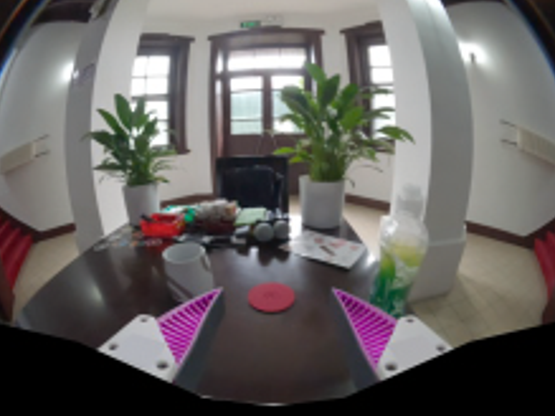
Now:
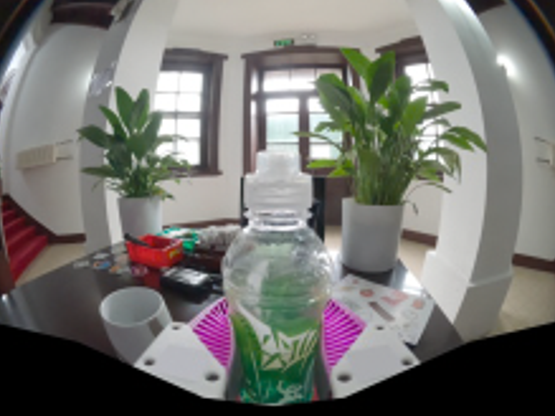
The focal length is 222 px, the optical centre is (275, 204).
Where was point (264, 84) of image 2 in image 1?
[229, 64]
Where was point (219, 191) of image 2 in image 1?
[188, 168]
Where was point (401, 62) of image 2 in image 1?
[366, 42]
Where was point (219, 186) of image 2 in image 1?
[187, 164]
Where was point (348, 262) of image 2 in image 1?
[306, 222]
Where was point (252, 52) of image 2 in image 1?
[218, 33]
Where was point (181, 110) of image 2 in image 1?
[149, 93]
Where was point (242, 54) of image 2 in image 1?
[208, 36]
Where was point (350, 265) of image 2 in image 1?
[308, 223]
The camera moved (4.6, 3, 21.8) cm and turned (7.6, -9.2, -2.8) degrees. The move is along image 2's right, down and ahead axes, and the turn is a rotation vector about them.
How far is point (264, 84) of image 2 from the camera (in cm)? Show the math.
In image 1: (229, 64)
Lens distortion: too large to triangulate
Estimated depth ≈ 329.0 cm
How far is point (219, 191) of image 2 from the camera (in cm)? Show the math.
In image 1: (188, 168)
Lens distortion: too large to triangulate
Estimated depth ≈ 339.7 cm
